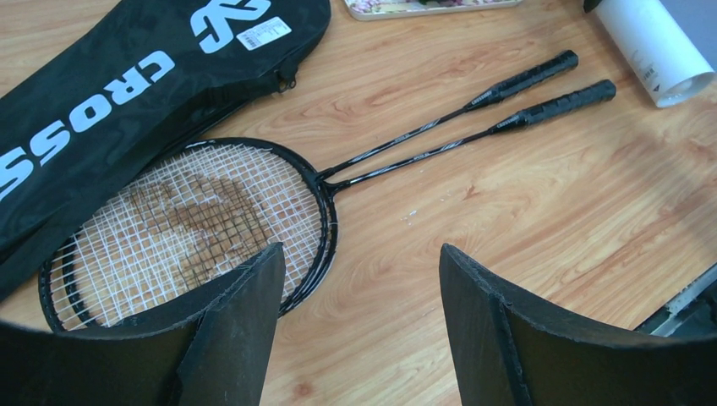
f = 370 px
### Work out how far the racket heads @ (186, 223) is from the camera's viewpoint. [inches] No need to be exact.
13 in

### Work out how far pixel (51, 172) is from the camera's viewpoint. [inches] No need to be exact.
13 in

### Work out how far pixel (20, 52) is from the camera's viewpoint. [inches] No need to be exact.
16 in

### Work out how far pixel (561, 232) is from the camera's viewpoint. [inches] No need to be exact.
16 in

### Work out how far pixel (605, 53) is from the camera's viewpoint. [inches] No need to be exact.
22 in

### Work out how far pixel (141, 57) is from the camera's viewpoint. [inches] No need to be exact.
16 in

